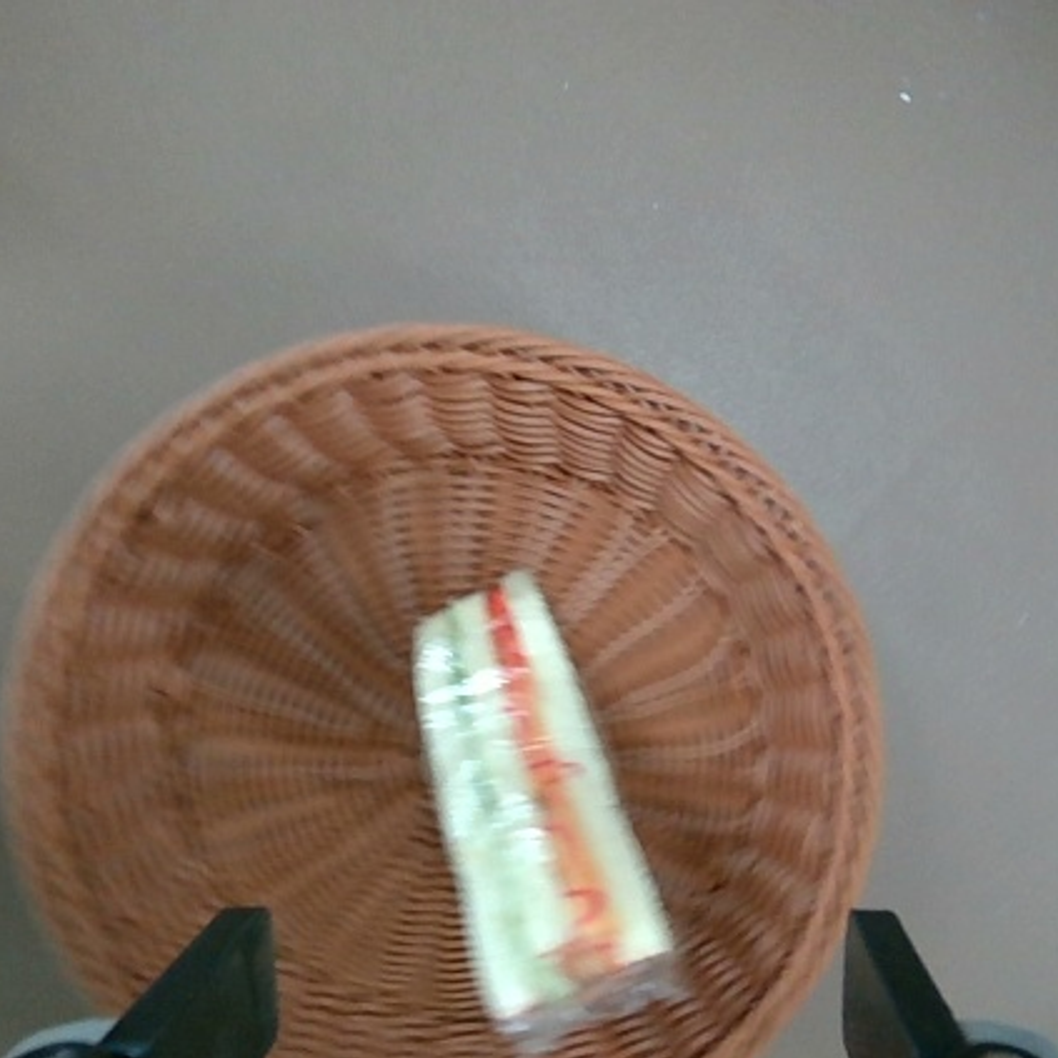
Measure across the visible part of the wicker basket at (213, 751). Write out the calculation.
Physical size ≈ 29.1 cm
Edges: (112, 473), (786, 1020)
Size in the image = √((786 - 112)² + (1020 - 473)²) = 868 px
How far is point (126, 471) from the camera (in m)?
0.310
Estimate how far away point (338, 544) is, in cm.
36.0
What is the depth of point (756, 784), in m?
0.365
